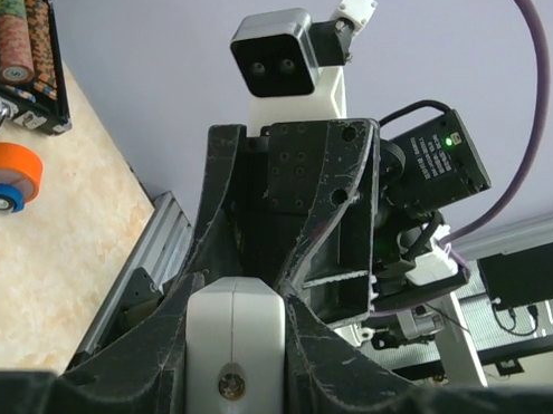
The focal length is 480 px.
**Is the spot at pixel column 498, row 191 more than 40 cm from where the picture was taken?
A: No
B: Yes**
B

**Does the spot at pixel column 284, row 208 appear closer to the camera than the spot at pixel column 82, row 97 in this picture?
A: Yes
B: No**
A

**Compute the depth of the spot at pixel column 196, row 335 in camera coordinates.
A: 4 cm
B: 9 cm
C: 6 cm
D: 3 cm**
B

**distance camera the spot at pixel column 140, row 283
A: 66 cm
B: 143 cm**
A

**How far off is the spot at pixel column 140, row 283 from the spot at pixel column 38, row 144?
A: 23 cm
B: 13 cm**
A

